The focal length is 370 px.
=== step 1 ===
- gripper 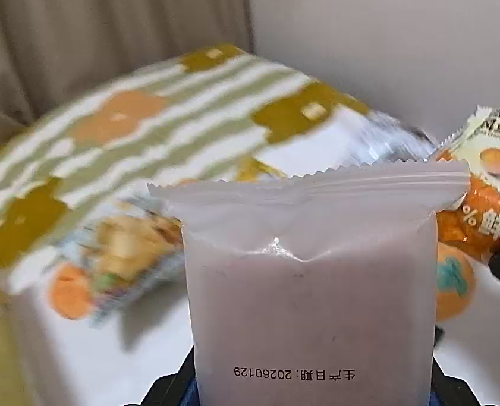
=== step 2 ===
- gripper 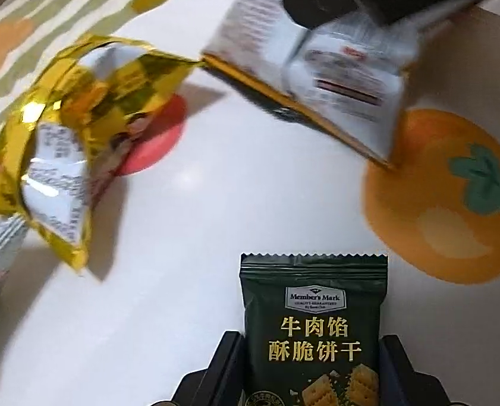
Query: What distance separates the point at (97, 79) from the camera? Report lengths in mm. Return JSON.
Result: {"result_mm": 133}
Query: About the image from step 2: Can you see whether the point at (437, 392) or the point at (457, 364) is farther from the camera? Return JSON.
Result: {"result": "point at (457, 364)"}
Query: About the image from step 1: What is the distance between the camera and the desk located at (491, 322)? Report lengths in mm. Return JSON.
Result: {"result_mm": 228}
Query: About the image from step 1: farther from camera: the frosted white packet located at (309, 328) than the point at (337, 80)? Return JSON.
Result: {"result": false}
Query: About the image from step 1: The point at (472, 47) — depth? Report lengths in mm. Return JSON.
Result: {"result_mm": 641}
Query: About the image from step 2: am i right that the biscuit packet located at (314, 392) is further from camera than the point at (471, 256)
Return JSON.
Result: {"result": false}
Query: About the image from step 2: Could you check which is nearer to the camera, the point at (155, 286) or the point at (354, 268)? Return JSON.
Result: {"result": "point at (354, 268)"}
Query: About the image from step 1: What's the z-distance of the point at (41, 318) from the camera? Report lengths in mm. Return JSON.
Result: {"result_mm": 299}
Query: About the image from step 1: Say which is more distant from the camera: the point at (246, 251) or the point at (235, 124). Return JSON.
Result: {"result": "point at (235, 124)"}
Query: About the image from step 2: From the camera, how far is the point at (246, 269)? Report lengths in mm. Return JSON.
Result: {"result_mm": 119}
